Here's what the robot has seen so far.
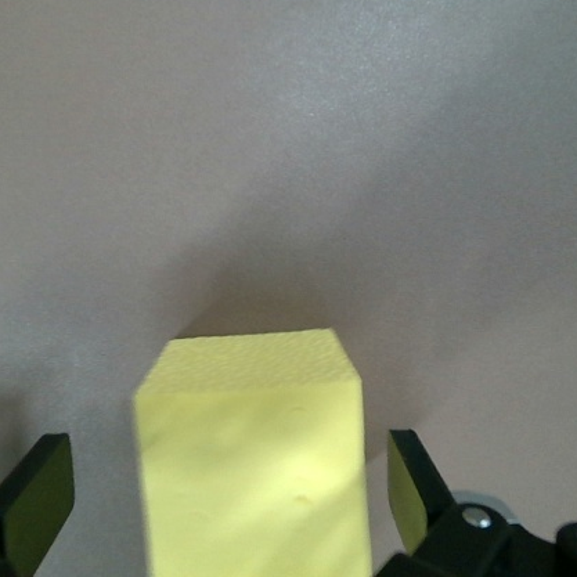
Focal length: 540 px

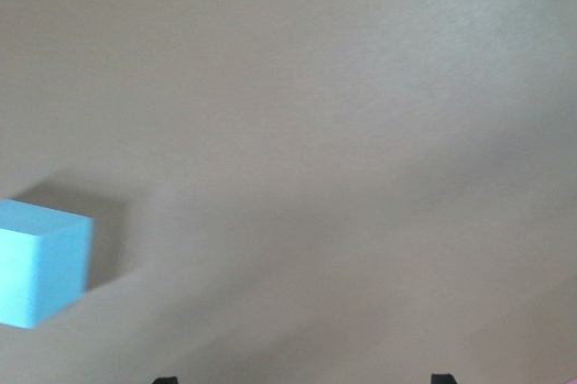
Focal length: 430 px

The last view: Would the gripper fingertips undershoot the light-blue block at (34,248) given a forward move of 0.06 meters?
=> yes
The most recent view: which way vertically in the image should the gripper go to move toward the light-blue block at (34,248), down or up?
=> up
